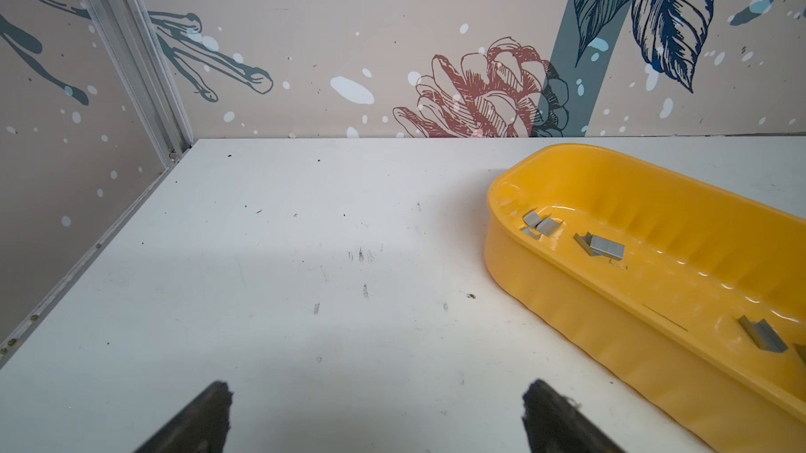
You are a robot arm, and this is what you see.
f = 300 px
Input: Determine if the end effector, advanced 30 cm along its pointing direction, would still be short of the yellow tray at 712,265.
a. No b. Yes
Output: a.
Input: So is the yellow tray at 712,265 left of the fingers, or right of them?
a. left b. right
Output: b.
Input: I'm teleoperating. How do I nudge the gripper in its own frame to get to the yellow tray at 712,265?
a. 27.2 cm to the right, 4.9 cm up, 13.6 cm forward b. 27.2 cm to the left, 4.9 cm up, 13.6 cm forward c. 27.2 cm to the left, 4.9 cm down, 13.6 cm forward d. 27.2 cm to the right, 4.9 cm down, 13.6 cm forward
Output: d.
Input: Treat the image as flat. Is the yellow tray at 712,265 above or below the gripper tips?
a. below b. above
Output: b.
